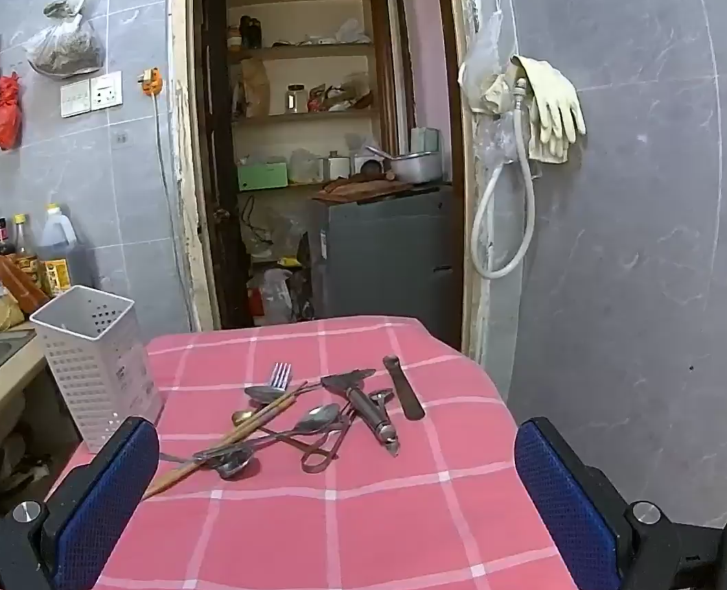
What's the distance from my viewpoint to the point at 585,4? (Unit: centimeters) A rough figure will do. Around 61 centimeters.
Depth-wise, the point at 20,116 or the point at 326,42: which comes first? The point at 20,116.
Locate any holder and estimate the distance from the camera (centimeters). Answer "n/a" if you can't see it. 100,363, 34 centimeters
